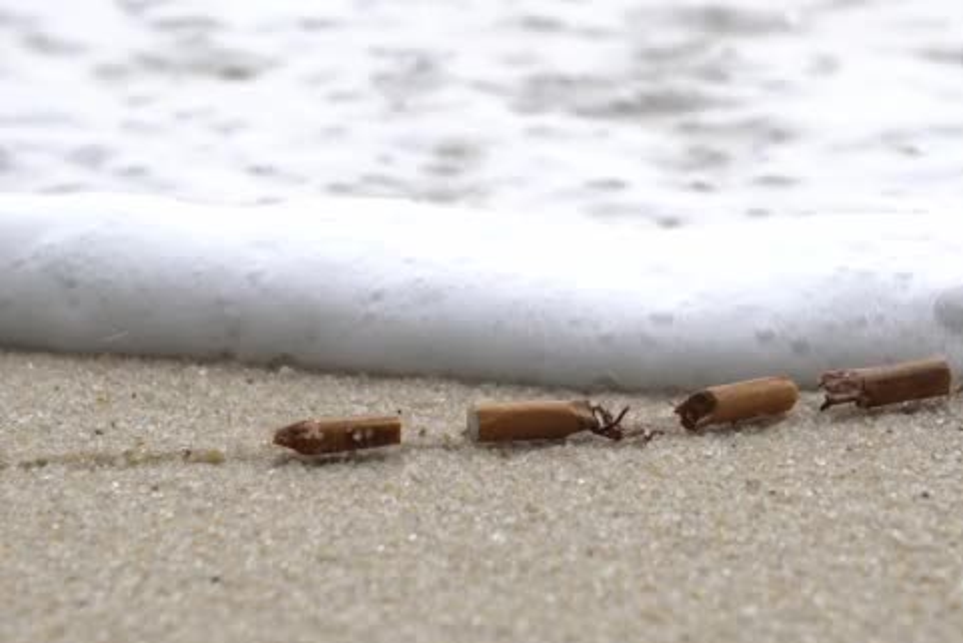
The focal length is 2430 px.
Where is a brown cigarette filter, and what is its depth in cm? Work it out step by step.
Location: (529, 421)
Edge pixels: (469, 423), (597, 417)
Span in the image = √((597 - 469)² + (423 - 417)²) = 128 px
True span ≈ 2.6 cm
Distance = focal length × true span / span in the image = 2430 × 2.6 / 128 = 49.4 cm
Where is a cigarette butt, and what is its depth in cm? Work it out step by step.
Location: (887, 383)
Edge pixels: (821, 387), (949, 375)
Span in the image = √((949 - 821)² + (387 - 375)²) = 129 px
True span ≈ 2.7 cm
Distance = focal length × true span / span in the image = 2430 × 2.7 / 129 = 50.9 cm
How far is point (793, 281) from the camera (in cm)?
55.0
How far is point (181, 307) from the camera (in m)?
0.554
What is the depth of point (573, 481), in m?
0.474
